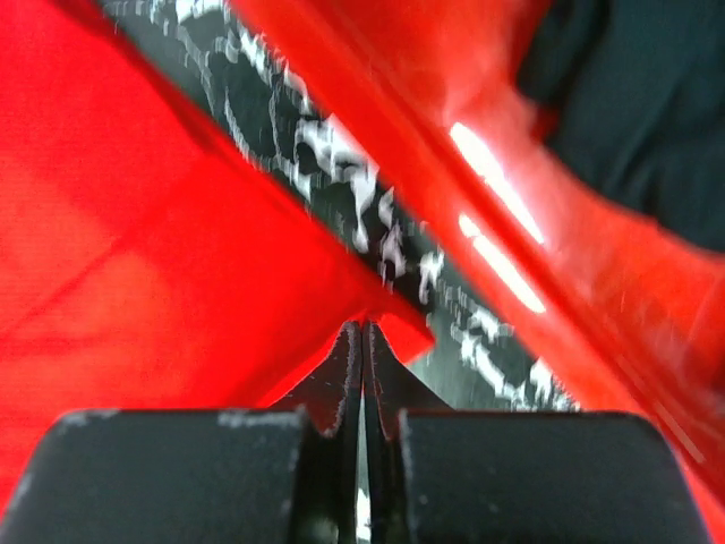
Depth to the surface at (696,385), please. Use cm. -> 21.3
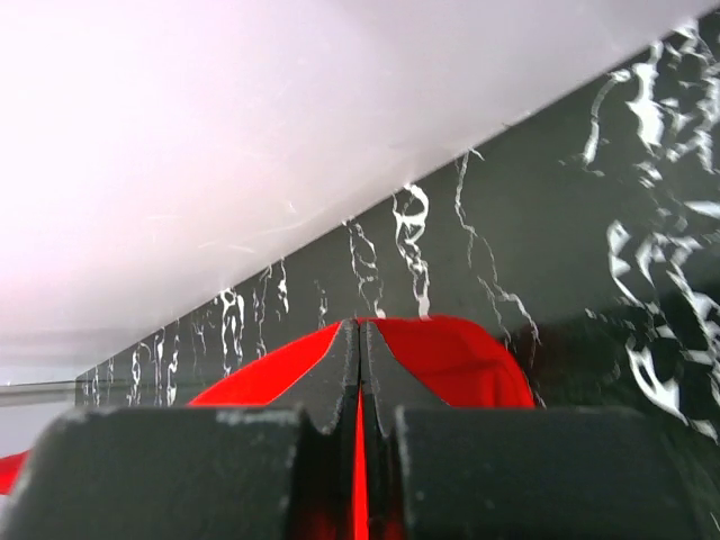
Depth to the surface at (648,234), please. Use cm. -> 17.9
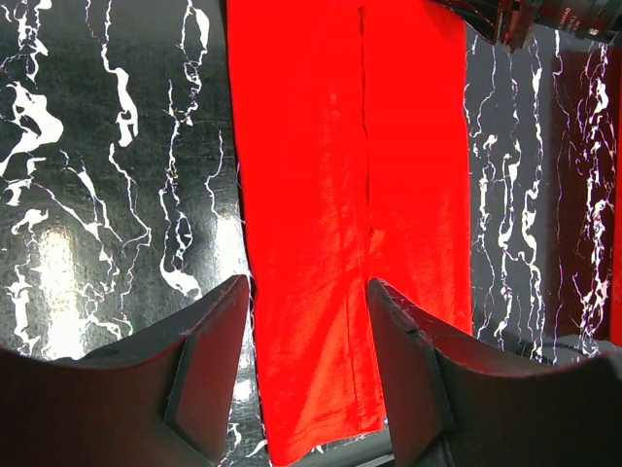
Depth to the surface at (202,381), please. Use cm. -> 9.1
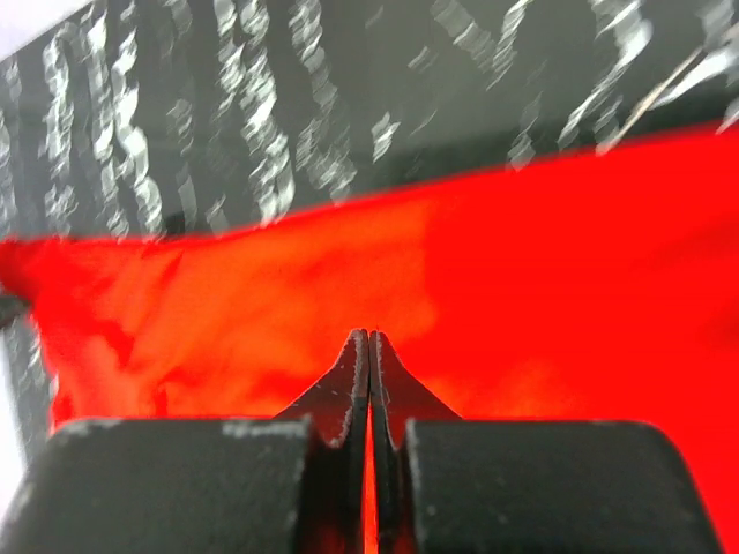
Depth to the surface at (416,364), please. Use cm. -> 20.6
